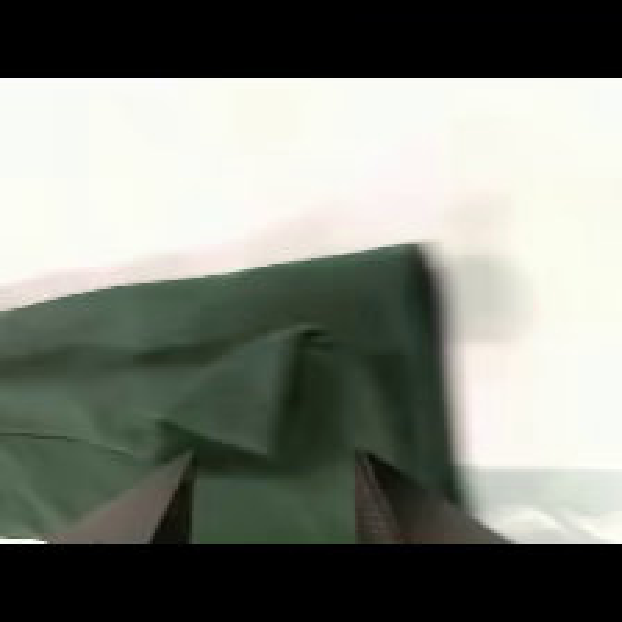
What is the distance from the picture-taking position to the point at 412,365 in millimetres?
212

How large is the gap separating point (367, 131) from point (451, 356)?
0.08 m

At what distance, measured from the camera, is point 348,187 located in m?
0.21

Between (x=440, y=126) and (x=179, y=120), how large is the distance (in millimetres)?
109

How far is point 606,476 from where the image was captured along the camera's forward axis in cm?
18.7

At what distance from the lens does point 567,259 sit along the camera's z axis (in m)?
0.17

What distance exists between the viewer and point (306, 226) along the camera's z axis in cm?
22.3

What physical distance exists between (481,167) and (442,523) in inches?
3.89

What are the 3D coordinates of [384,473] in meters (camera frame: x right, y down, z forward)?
(0.032, 0.035, 0.175)

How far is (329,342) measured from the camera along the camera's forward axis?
22.5cm

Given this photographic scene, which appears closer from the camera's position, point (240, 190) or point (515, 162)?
point (515, 162)

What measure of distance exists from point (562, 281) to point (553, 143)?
0.04 metres

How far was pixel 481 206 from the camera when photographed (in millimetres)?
182

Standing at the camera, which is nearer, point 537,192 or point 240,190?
point 537,192

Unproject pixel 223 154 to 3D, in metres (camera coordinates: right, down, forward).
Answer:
(-0.017, -0.071, 0.237)

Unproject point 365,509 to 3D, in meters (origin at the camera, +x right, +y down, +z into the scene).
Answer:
(0.027, 0.047, 0.182)

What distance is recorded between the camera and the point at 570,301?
17.6 cm

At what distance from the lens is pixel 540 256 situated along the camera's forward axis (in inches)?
6.96

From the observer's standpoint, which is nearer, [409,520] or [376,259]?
[409,520]

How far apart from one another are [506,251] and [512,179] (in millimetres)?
20

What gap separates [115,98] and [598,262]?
0.646ft
